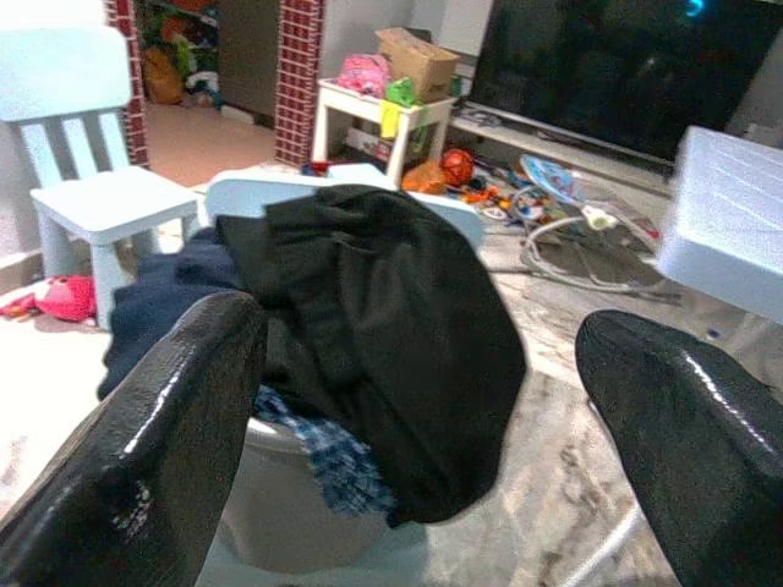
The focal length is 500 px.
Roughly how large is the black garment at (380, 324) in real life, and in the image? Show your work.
Physical size ≈ 30.3 cm
Edge pixels: (338, 187), (441, 520)
Size in the image = sqrt((441 - 338)^2 + (520 - 187)^2) = 349 px
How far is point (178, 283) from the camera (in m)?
0.46
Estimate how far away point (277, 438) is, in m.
0.38
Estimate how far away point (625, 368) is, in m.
0.08
